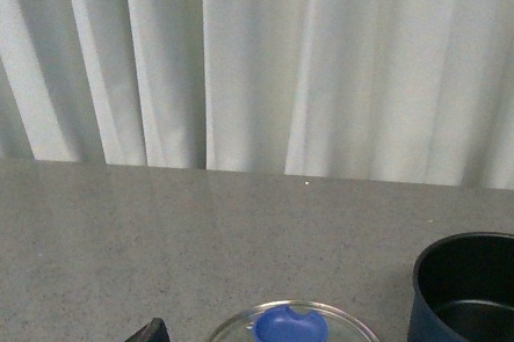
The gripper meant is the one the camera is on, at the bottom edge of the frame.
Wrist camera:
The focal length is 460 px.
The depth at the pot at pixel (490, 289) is forty-seven centimetres.
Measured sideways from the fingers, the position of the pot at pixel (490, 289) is eighteen centimetres to the right.
